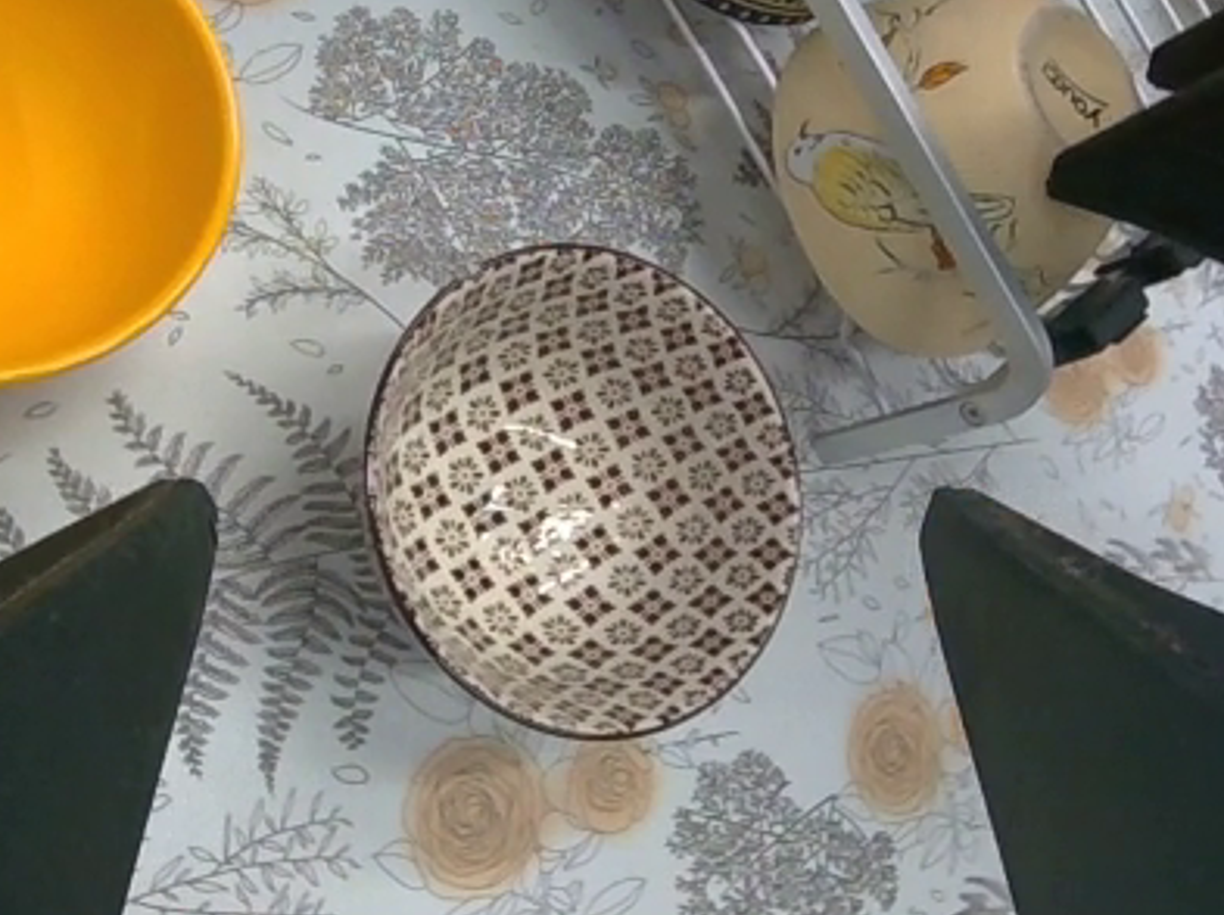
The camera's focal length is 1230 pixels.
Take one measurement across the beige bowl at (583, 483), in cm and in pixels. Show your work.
Real span ≈ 11.4 cm
Edges: (583, 247), (583, 736)
Apparent span = 736 - 247 = 489 px
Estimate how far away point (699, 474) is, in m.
0.329
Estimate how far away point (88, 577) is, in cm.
11.5
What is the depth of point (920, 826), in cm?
38.6
